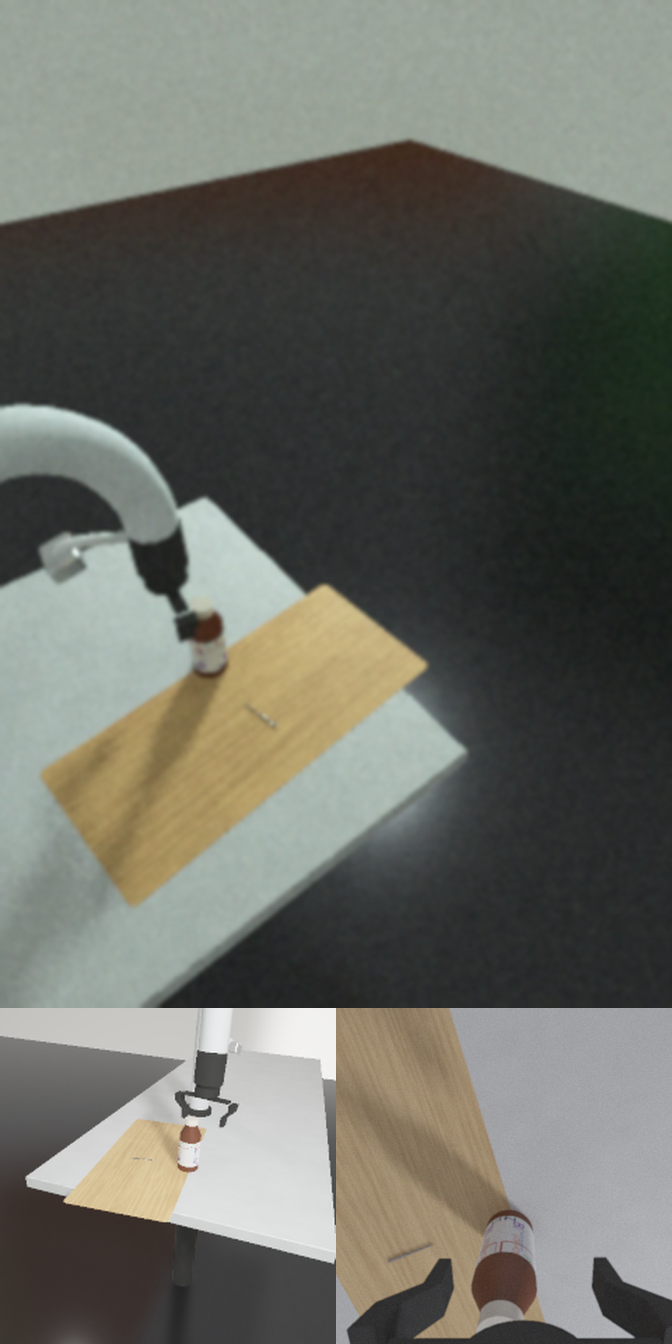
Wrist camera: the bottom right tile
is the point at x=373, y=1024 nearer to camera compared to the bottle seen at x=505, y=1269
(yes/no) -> no
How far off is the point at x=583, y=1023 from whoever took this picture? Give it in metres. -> 0.222 metres
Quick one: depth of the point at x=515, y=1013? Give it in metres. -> 0.223 metres
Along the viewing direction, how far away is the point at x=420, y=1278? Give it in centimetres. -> 31.6 centimetres
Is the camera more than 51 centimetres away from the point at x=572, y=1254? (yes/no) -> no
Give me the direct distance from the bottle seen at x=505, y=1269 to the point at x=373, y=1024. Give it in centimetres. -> 23.6 centimetres
